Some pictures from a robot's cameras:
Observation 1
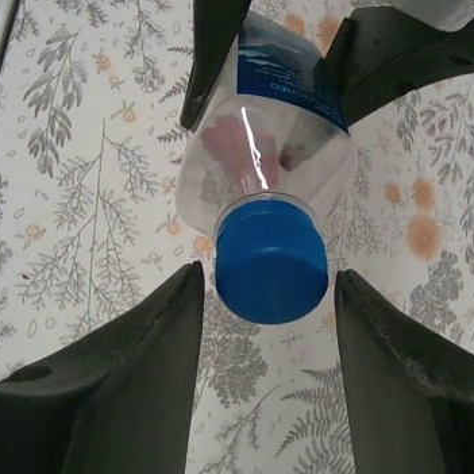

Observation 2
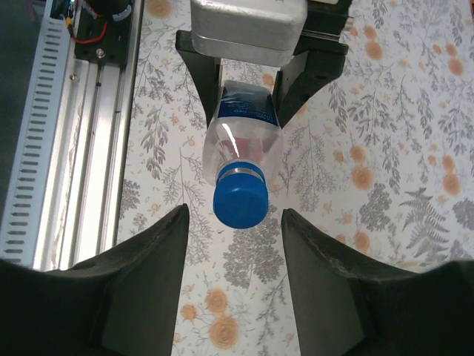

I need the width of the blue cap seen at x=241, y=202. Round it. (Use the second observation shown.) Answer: Best guess: 1 in.
